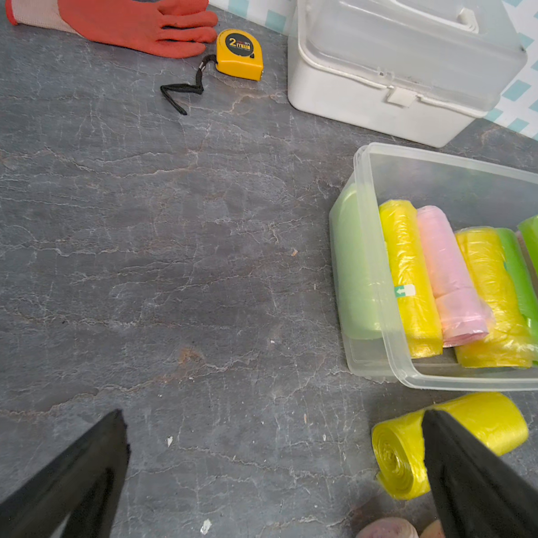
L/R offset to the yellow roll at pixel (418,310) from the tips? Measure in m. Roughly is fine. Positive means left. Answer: -0.13
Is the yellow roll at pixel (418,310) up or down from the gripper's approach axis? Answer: down
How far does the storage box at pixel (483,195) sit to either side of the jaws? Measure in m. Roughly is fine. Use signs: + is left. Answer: -0.24
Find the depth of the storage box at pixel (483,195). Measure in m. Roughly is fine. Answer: 0.34
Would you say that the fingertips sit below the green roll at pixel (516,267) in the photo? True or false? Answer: True.
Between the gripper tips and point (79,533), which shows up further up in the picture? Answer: The gripper tips.
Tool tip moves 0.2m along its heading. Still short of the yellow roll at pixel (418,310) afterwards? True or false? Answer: False.
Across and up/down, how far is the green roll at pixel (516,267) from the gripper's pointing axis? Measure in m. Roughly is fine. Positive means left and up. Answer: [-0.26, -0.06]
